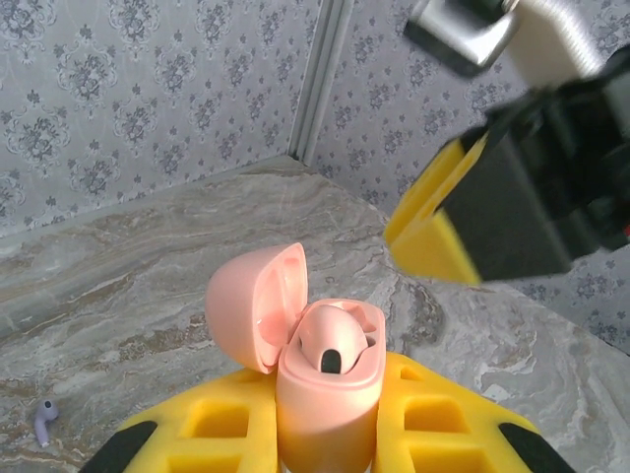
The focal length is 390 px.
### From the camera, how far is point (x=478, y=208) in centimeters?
14.6 cm

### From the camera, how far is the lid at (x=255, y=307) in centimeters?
6.8 cm

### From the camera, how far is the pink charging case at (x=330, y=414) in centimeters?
6.6 cm

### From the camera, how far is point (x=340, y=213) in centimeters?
65.7 cm

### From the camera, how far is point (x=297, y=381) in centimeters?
6.7 cm

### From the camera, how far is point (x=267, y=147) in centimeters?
77.2 cm

